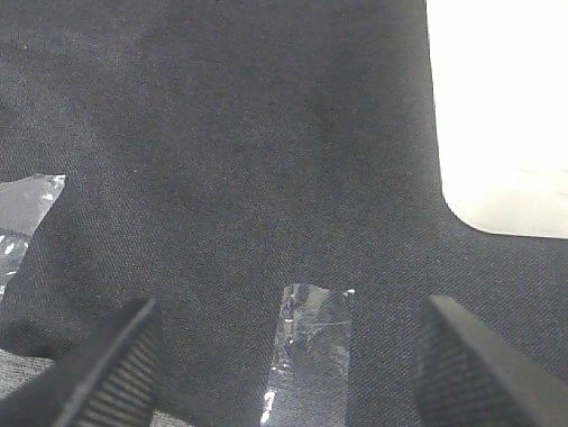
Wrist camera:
The z-distance from the camera to the white block at (534, 99) is 272 mm.
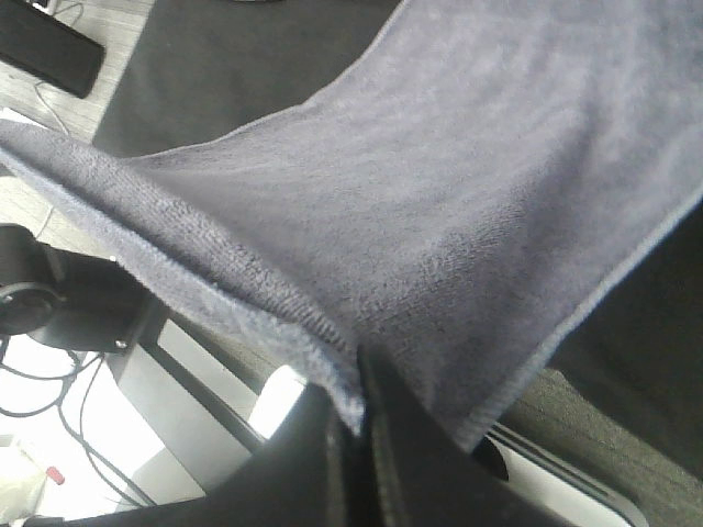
The z-distance from the camera to pixel (232, 457) is 518 mm.
